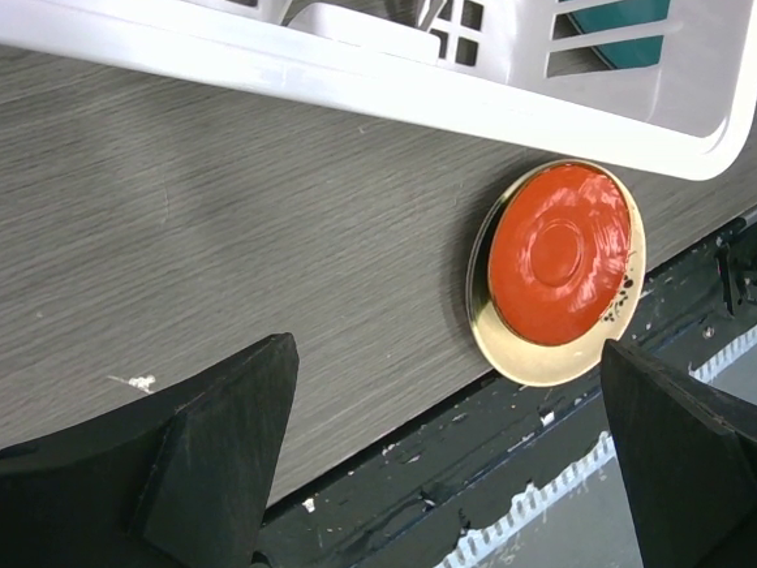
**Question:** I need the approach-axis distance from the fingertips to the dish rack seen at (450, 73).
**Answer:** 6.4 centimetres.

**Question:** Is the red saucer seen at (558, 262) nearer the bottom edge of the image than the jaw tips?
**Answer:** No.

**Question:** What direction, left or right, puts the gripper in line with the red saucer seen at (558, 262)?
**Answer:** Right.

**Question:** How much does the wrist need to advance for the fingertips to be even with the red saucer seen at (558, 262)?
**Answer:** 16.2 centimetres.

